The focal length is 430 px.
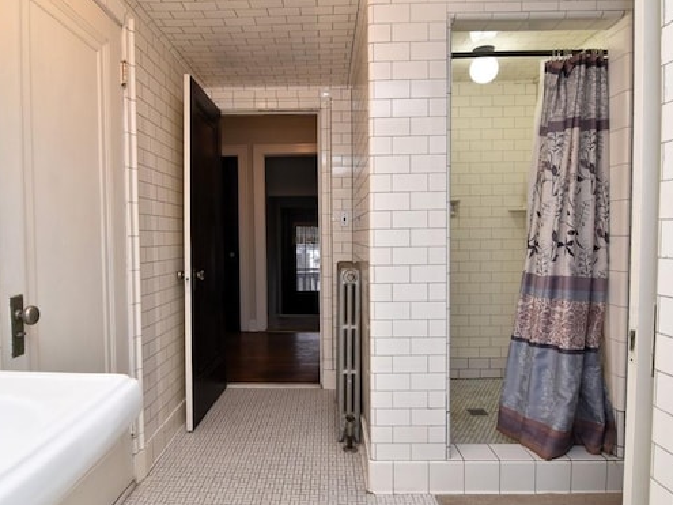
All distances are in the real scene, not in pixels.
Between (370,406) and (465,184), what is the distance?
6.51ft

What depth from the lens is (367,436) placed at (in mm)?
2160

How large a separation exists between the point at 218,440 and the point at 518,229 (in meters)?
2.58

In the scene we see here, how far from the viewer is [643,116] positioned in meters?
1.03

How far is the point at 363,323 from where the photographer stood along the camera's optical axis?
7.69 ft

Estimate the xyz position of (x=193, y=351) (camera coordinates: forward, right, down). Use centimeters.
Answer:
(252, -85, 59)

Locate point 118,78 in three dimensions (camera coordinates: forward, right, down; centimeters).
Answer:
(192, -99, -79)

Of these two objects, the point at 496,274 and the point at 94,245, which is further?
the point at 496,274

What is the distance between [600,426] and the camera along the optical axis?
2037 millimetres

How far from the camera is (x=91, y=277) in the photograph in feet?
5.58

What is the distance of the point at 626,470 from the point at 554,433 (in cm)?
96

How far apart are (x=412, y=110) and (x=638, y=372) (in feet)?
4.32

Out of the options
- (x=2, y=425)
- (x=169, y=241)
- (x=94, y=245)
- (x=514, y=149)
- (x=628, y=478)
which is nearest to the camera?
(x=2, y=425)

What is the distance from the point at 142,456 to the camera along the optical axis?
203 centimetres

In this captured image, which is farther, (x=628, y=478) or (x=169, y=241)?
(x=169, y=241)

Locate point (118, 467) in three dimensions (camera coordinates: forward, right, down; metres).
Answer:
(1.85, -0.96, 0.95)

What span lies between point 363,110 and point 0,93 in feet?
5.11

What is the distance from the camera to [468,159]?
334cm

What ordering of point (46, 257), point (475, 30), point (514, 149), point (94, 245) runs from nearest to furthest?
point (46, 257), point (94, 245), point (475, 30), point (514, 149)

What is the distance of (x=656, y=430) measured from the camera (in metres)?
0.98

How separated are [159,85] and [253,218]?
3.01m

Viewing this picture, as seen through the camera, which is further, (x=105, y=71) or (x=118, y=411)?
(x=105, y=71)

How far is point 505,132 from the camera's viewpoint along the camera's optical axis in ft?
10.9
